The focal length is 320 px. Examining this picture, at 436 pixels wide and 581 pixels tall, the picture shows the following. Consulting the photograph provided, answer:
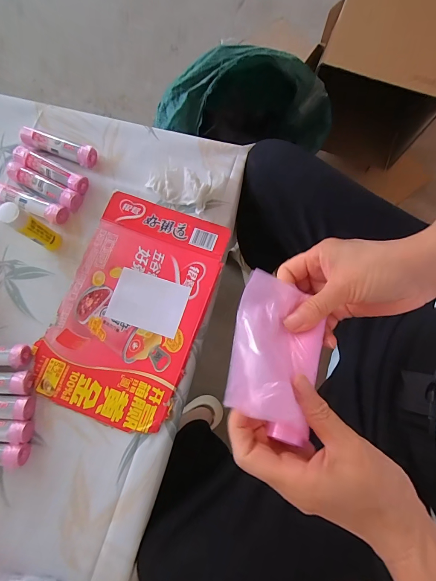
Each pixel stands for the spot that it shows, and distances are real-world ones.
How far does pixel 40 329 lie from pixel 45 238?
130 millimetres

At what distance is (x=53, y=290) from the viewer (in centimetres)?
47.0

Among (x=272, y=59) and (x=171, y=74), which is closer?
(x=272, y=59)

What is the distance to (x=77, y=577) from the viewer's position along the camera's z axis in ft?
1.263

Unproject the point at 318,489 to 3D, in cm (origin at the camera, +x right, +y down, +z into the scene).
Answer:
(6.2, 12.2, 19.5)

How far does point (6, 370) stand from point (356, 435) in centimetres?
43.9

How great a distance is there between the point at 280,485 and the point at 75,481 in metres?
0.334

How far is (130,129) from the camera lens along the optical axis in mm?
516

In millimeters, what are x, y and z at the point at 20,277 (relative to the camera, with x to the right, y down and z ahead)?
(-295, -19, 473)

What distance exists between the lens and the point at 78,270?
0.472 meters

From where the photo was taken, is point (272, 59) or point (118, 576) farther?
point (272, 59)

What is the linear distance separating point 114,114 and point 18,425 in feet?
3.139

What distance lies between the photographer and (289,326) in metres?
0.260

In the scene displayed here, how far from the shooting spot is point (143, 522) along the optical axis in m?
0.406

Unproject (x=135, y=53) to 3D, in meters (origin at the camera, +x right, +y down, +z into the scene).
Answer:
(-0.267, -0.768, 1.026)

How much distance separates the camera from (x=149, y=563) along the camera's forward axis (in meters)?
0.392

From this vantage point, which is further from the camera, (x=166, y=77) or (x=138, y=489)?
(x=166, y=77)

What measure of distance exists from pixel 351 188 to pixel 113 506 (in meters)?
0.535

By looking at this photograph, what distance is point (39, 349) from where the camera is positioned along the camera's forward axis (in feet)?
1.479

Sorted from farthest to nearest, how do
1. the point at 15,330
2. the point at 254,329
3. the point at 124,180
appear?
the point at 124,180
the point at 15,330
the point at 254,329

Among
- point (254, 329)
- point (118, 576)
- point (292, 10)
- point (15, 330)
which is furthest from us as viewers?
point (292, 10)

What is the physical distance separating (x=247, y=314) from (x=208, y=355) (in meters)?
0.659

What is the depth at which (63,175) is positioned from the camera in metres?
0.479
